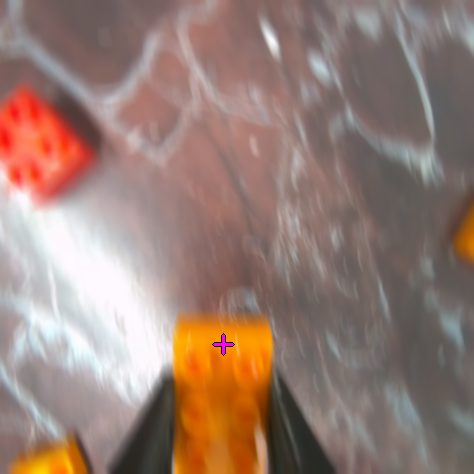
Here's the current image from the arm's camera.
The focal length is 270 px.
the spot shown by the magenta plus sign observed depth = 8.6 centimeters
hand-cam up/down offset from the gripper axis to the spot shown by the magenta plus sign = Up by 2.0 centimeters
